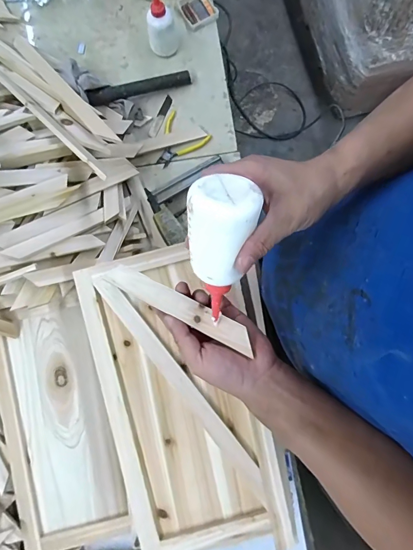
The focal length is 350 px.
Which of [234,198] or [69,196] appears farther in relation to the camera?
[69,196]

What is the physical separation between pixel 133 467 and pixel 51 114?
2.026ft

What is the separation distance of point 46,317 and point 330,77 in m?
1.249

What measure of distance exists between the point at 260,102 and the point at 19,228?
116.5 cm

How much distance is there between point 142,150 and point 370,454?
0.628m

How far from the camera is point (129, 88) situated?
2.292ft

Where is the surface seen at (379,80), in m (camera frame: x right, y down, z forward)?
(0.574, -0.652, 1.106)

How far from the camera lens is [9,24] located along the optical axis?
75.4 centimetres

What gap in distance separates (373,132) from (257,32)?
141.8 cm

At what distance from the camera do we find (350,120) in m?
1.361

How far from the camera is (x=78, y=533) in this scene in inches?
26.53

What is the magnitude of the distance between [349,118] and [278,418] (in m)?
1.341

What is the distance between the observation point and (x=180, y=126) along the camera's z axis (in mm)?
735

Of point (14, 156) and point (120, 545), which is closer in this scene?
point (14, 156)

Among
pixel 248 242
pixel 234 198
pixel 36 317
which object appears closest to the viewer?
pixel 234 198

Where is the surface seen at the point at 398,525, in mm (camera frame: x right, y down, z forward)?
(173, 223, 349)

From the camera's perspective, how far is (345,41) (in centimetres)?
107.3

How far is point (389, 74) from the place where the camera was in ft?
3.545

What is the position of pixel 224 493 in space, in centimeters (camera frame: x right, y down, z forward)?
(2.6, 30.9, 55.2)

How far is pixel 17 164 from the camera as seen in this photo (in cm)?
59.9

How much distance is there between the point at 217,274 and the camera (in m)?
0.320

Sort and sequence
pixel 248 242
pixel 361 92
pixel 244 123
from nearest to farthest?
pixel 248 242 < pixel 361 92 < pixel 244 123
